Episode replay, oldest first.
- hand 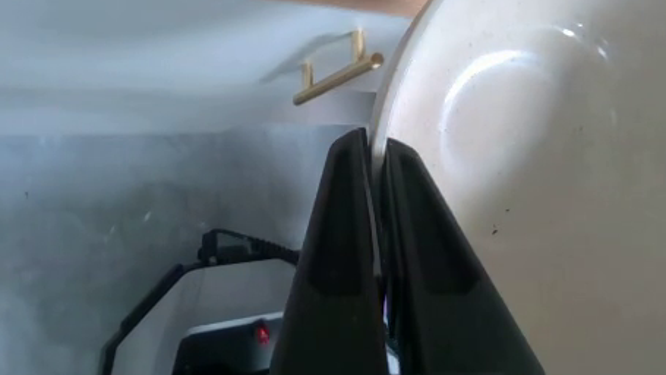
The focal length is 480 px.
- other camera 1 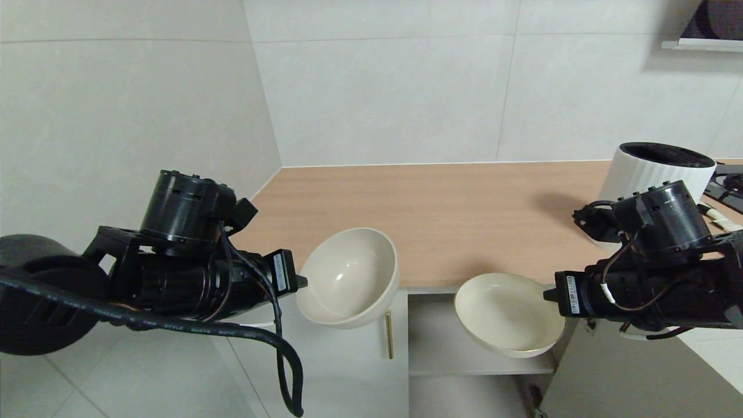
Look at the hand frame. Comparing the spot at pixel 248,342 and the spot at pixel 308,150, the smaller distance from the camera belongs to the spot at pixel 248,342.
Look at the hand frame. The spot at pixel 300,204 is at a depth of 101.7 centimeters.
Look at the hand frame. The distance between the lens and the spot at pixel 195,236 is 92.6 centimeters.
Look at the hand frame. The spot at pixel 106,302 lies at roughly 86.4 centimeters from the camera.
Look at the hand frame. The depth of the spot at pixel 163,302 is 84.6 centimeters.
